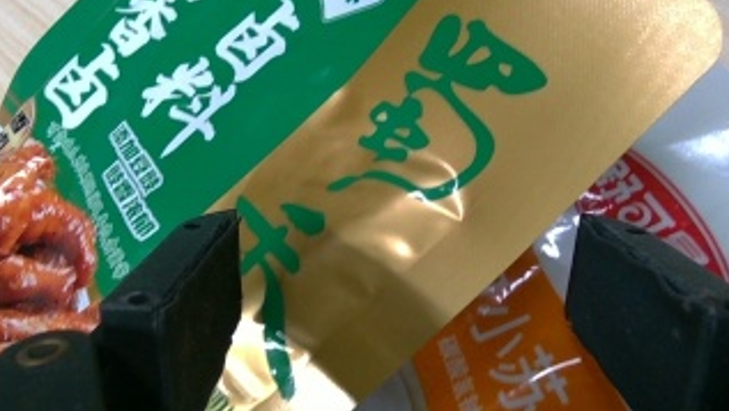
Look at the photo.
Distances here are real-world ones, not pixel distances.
distance from point (582,97) to point (555,373)	6 cm
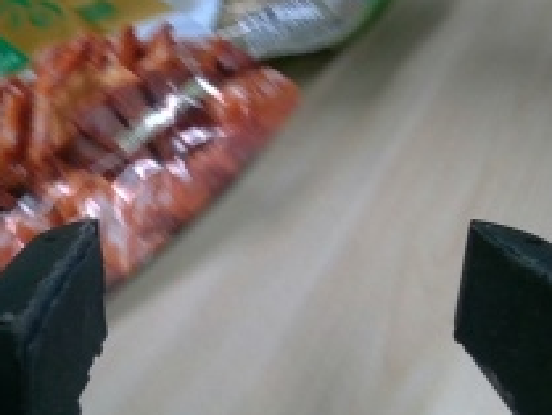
distance from point (268,33) to point (500,276)	17 cm
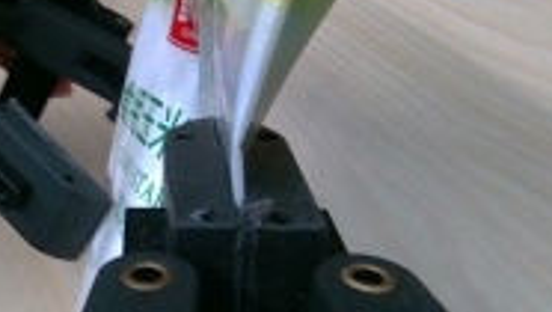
distance from point (191,144) to point (390,34)	23 cm
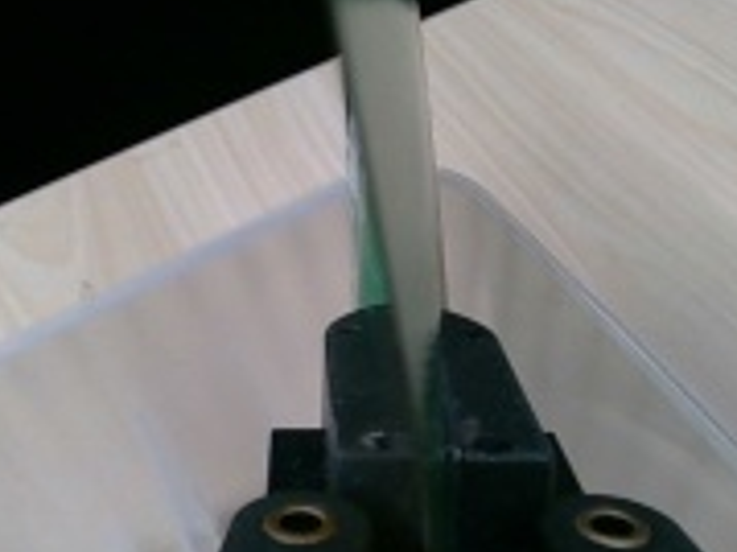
distance from point (63,364) to point (343,232)	7 cm
